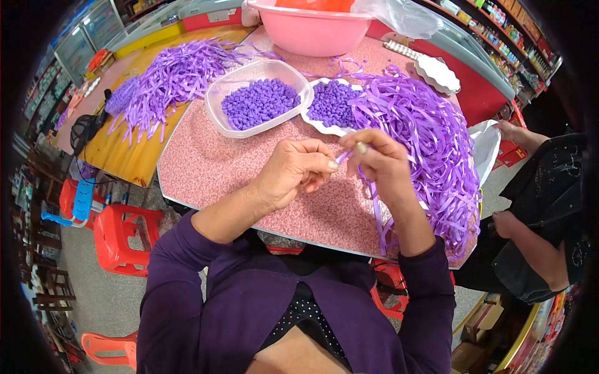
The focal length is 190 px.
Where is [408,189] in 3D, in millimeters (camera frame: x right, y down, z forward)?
(154, -6, 249)

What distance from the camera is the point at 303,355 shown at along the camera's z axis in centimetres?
16.0

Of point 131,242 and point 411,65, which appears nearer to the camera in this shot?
point 411,65

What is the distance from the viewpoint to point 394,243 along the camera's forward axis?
33.6 cm

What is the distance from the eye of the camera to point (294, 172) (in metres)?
0.235

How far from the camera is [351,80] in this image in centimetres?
45.4

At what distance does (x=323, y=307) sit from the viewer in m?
0.224

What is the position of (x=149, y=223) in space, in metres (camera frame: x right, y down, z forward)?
(-0.879, 0.170, 0.833)

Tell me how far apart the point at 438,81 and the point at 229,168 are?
26.28 inches

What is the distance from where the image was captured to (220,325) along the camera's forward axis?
0.553 feet

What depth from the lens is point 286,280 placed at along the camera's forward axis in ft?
0.851

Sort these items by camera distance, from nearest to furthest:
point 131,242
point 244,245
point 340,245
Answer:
point 340,245, point 244,245, point 131,242

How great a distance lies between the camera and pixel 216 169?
14.39 inches

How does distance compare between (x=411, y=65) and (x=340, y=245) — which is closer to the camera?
(x=340, y=245)

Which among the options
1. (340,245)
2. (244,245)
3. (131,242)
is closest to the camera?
(340,245)

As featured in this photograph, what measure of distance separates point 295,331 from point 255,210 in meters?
0.170

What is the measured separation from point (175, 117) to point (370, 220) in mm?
536

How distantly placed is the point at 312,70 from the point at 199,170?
400 millimetres

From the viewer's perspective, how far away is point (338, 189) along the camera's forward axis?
0.367 m

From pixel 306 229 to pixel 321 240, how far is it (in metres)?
0.034

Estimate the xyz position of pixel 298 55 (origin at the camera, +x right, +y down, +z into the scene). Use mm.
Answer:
(-13, -431, 480)

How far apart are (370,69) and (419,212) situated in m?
0.471
